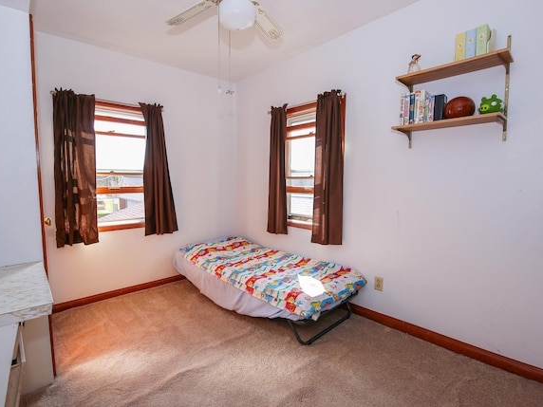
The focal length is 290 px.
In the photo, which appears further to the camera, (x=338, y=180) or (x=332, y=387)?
(x=338, y=180)

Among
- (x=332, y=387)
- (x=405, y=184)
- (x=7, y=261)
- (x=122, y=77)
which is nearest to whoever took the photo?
(x=7, y=261)

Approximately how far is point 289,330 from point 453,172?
176 centimetres

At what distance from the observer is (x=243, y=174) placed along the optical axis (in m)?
3.87

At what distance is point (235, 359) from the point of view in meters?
2.00

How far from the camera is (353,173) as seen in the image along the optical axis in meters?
2.67

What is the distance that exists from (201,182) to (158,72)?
136 centimetres

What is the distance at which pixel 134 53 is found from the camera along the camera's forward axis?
2974 mm

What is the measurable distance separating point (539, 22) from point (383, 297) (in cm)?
214

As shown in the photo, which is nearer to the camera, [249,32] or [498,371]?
[498,371]

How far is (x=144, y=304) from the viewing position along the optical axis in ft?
9.36

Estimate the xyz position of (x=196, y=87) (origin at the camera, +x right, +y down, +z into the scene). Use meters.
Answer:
(-0.94, -1.45, 3.54)

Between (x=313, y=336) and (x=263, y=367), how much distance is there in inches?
21.3

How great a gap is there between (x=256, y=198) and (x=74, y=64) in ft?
7.71

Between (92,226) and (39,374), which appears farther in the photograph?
(92,226)

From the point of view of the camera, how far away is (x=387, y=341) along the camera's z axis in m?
2.24

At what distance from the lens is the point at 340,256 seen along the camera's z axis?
2825 mm

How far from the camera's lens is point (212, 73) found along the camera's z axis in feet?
11.6

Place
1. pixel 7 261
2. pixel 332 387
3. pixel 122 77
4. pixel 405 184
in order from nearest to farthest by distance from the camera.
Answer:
pixel 7 261
pixel 332 387
pixel 405 184
pixel 122 77

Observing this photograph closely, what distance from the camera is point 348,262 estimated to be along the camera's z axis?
276 cm

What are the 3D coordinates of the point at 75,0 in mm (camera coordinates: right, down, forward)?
(-1446, -1497, 2055)

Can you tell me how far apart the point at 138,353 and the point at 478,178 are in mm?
2703

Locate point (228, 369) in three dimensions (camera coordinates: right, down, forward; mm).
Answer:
(-290, 1109, 1895)
